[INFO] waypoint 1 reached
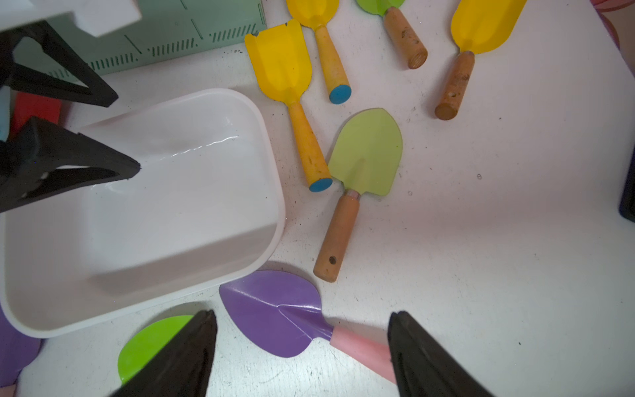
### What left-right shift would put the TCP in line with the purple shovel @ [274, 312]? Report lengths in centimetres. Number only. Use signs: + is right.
-3.4

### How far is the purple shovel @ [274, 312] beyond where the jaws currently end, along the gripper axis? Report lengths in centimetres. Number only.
9.2

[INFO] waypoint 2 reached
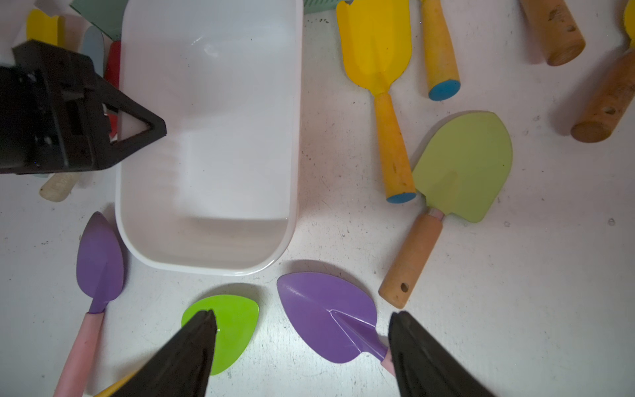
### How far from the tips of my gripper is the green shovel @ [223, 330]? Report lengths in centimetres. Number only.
19.0

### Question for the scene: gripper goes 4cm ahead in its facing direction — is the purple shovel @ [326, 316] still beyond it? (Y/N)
Y.

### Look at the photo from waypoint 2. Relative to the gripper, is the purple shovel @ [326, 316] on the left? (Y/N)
N.

